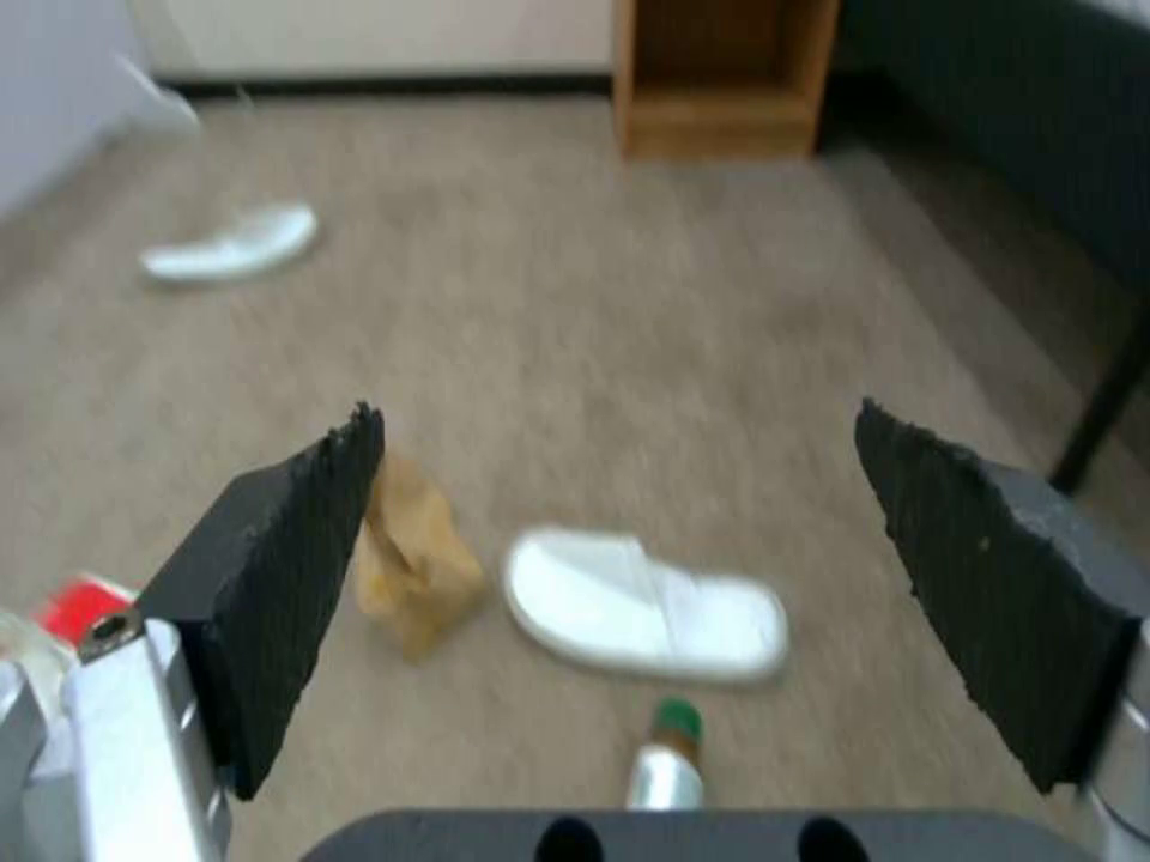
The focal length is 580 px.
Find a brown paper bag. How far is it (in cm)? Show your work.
Pixel: (413, 562)
Edge pixels: (356, 598), (451, 506)
Size in pixels = sqrt((451 - 356)**2 + (598 - 506)**2) = 132 px
Physical size ~ 13.5 cm
Distance = focal length * physical size / size in pixels = 580 * 13.5 / 132 = 59.3 cm
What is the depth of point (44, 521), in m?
0.638
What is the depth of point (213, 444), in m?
0.711
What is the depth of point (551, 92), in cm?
145.6
